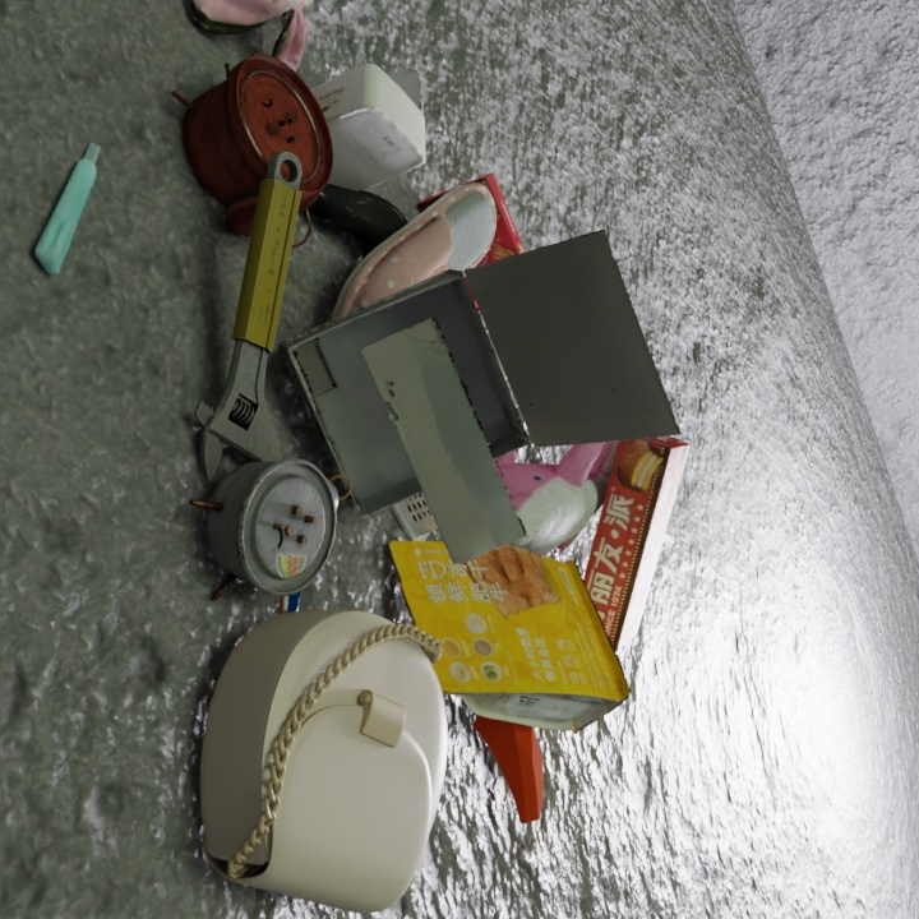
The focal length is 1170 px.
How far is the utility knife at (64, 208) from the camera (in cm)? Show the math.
Opposite edges: (93, 142), (42, 270)
Physical size across the view ≈ 9.7 cm
Apparent size = √((93 − 42)² + (270 − 142)²) = 138 px
Depth = focal length × physical size / apparent size = 1170 × 9.7 / 138 = 82.2 cm
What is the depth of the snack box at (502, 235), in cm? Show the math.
Opposite edges: (472, 179), (503, 259)
Physical size across the view ≈ 9.1 cm
Apparent size = √((503 − 472)² + (259 − 179)²) = 86 px
Depth = focal length × physical size / apparent size = 1170 × 9.1 / 86 = 123.8 cm
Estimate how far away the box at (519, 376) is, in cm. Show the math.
Opposite edges: (317, 427), (645, 336)
Physical size across the view ≈ 27.2 cm
Apparent size = √((645 − 317)² + (427 − 336)²) = 340 px
Depth = focal length × physical size / apparent size = 1170 × 27.2 / 340 = 93.6 cm
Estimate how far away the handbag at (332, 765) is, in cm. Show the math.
Opposite edges: (343, 610), (343, 910)
Physical size across the view ≈ 22.4 cm
Apparent size = 910 − 610 = 300 px
Depth = focal length × physical size / apparent size = 1170 × 22.4 / 300 = 87.4 cm
